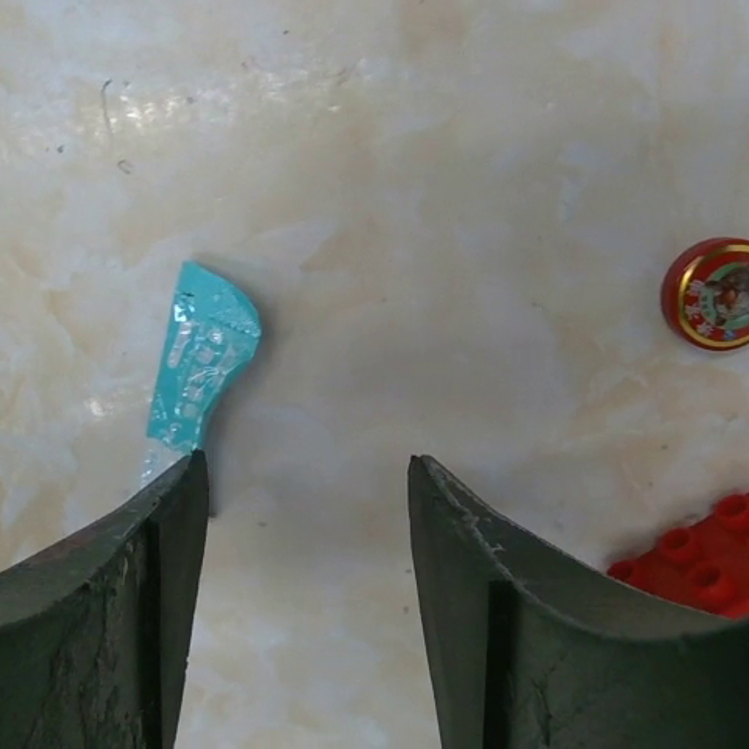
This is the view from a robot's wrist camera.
Is the gripper going to be short of the small red disc even after moving 2.2 centimetres in the direction it points?

yes

